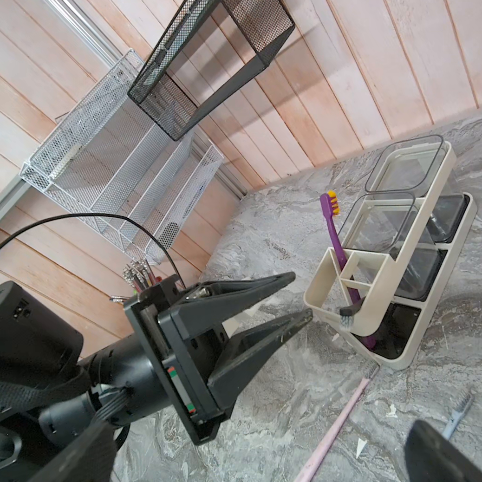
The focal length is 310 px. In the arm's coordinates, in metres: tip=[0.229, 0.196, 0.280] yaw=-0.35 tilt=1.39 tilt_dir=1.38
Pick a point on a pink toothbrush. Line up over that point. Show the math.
Pink toothbrush: at (326, 441)
Spot straight below the gripper: below the picture
Offset right in the picture ≈ -0.132 m
Offset up in the picture ≈ 0.111 m
Picture right, in the arm's axes = (cos(yaw), sin(yaw)) = (cos(-0.35), sin(-0.35)) = (0.939, -0.343)
Picture up, in the arm's axes = (-sin(yaw), cos(yaw)) = (0.343, 0.939)
Move = offset right × picture right + offset up × picture up = -0.132 × (0.939, -0.343) + 0.111 × (0.343, 0.939) = (-0.086, 0.150) m
New position = tip + move = (0.229, 0.196) + (-0.086, 0.150) = (0.143, 0.346) m
Distance to move = √((-0.086)² + 0.150²) = 0.173 m
Lined up before moving (within 0.02 m)? 0.173 ≥ 0.02, so no
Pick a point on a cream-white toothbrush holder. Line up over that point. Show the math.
Cream-white toothbrush holder: at (320, 287)
Spot straight below the gripper: below the picture
Offset right in the picture ≈ -0.056 m
Offset up in the picture ≈ 0.226 m
Picture right, in the arm's axes = (cos(yaw), sin(yaw)) = (cos(-0.35), sin(-0.35)) = (0.939, -0.343)
Picture up, in the arm's axes = (-sin(yaw), cos(yaw)) = (0.343, 0.939)
Move = offset right × picture right + offset up × picture up = -0.056 × (0.939, -0.343) + 0.226 × (0.343, 0.939) = (0.025, 0.231) m
New position = tip + move = (0.229, 0.196) + (0.025, 0.231) = (0.254, 0.427) m
Distance to move = √(0.025² + 0.231²) = 0.232 m
Lined up before moving (within 0.02 m)? 0.232 ≥ 0.02, so no
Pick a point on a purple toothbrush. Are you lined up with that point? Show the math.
Purple toothbrush: at (333, 230)
Spot straight below the gripper: below the picture
Offset right in the picture ≈ -0.008 m
Offset up in the picture ≈ 0.249 m
Picture right, in the arm's axes = (cos(yaw), sin(yaw)) = (cos(-0.35), sin(-0.35)) = (0.939, -0.343)
Picture up, in the arm's axes = (-sin(yaw), cos(yaw)) = (0.343, 0.939)
Move = offset right × picture right + offset up × picture up = -0.008 × (0.939, -0.343) + 0.249 × (0.343, 0.939) = (0.078, 0.237) m
New position = tip + move = (0.229, 0.196) + (0.078, 0.237) = (0.307, 0.433) m
Distance to move = √(0.078² + 0.237²) = 0.250 m
Lined up (within 0.02 m)? 0.250 ≥ 0.02, so no
